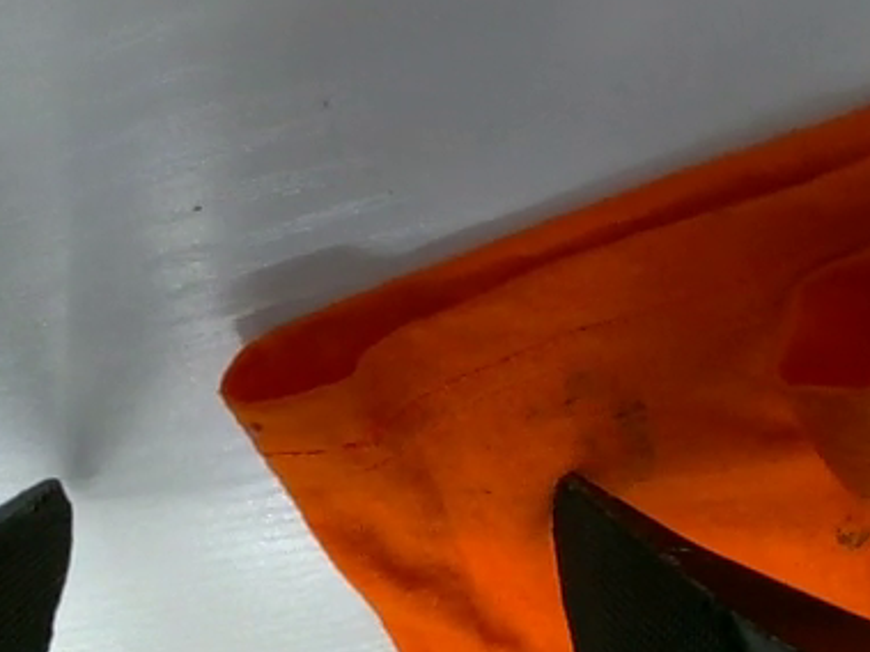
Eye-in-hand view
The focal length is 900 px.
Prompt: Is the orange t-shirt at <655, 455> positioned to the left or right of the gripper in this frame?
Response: Right, that's it.

